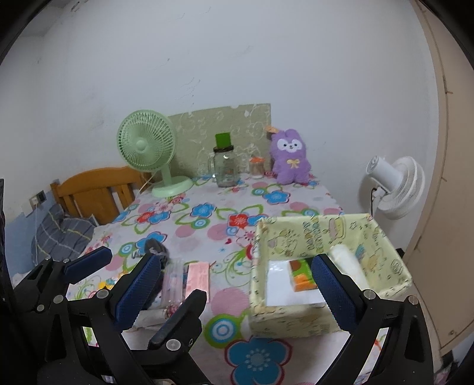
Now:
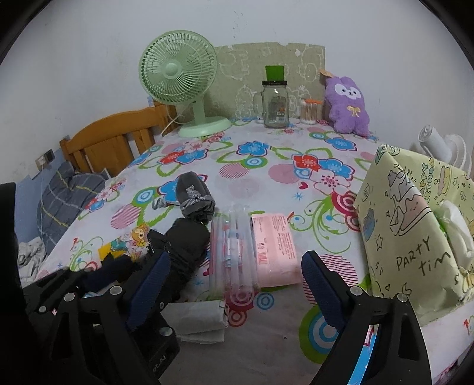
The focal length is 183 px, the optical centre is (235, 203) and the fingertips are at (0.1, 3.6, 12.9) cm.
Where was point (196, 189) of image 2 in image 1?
[155, 249]
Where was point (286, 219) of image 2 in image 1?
[209, 266]
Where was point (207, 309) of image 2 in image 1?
[157, 312]
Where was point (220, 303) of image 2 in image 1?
[164, 310]
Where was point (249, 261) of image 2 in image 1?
[180, 290]
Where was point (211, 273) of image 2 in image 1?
[161, 297]
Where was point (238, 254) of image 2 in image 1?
[174, 286]
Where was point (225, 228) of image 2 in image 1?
[171, 271]
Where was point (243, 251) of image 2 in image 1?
[177, 285]
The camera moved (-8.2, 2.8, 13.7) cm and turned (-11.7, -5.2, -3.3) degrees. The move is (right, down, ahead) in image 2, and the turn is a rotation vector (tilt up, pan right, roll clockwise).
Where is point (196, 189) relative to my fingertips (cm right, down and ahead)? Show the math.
Match in image 1: (155, 249)
Lens distortion: too large to triangulate
Estimated depth ≈ 20.8 cm
Right of the camera = (x − centre x) × depth ÷ focal length = (196 − 235) × 20.8 ÷ 183 = -4.4 cm
Down from the camera = (y − centre y) × depth ÷ focal length = (189 − 203) × 20.8 ÷ 183 = -1.6 cm
From the fingertips = (right, down, depth) − fingertips = (-4.4, -1.6, 20.8) − (0.1, 3.6, 12.9) = (-4.5, -5.2, 7.9) cm
Would closing now pinch that exact spot? no
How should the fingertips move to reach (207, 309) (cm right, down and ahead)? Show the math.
Match in image 1: (157, 312)
Lens distortion: too large to triangulate
Estimated depth ≈ 12.1 cm
Right of the camera ≈ -2.2 cm
Down from the camera ≈ 8.1 cm
From the fingertips = (right, down, depth) − fingertips = (-2.2, 8.1, 12.1) − (0.1, 3.6, 12.9) = (-2.3, 4.5, -0.8) cm
Would closing now pinch that exact spot? no
